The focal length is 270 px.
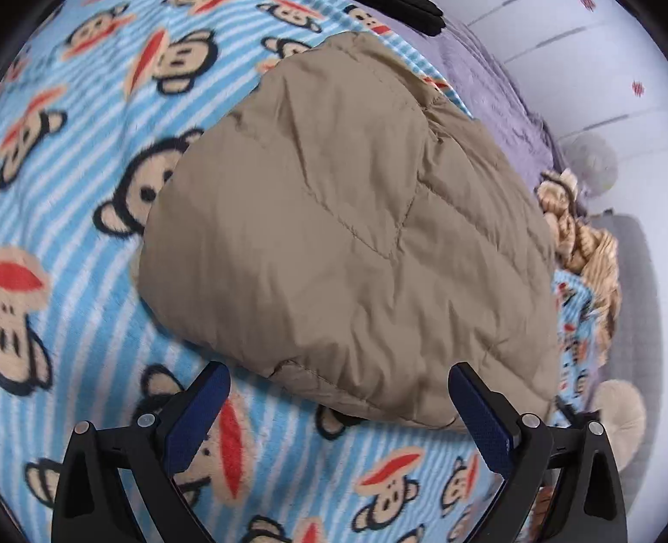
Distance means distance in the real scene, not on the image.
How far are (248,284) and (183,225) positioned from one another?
0.03 m

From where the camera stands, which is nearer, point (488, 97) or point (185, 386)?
point (185, 386)

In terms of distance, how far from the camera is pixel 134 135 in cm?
10.2

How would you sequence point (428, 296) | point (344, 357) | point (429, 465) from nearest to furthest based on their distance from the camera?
point (344, 357), point (428, 296), point (429, 465)

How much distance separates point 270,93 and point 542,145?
1188 millimetres

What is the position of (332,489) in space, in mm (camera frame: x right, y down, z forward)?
(-2, 141, 130)

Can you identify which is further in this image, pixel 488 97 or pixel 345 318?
pixel 488 97

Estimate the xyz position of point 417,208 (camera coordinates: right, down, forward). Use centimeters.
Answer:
(4.7, -3.6, 14.2)

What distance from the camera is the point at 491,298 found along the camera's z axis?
138 millimetres

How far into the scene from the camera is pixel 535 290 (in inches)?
6.57

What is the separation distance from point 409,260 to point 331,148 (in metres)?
0.07

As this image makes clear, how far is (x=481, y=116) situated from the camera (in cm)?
41.2

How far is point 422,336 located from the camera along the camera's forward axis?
0.389ft

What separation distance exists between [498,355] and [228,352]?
0.15 meters

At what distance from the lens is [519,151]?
0.57 m

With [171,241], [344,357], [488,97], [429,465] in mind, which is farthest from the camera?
[488,97]

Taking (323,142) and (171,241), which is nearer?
(171,241)

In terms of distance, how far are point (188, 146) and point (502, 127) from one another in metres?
0.69

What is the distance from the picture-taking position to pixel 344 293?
0.378ft

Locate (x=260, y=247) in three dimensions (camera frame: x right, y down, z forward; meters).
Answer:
(-0.026, -0.009, 0.093)

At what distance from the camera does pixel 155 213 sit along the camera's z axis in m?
0.08

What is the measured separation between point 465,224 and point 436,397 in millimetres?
101

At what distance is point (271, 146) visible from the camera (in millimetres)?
111
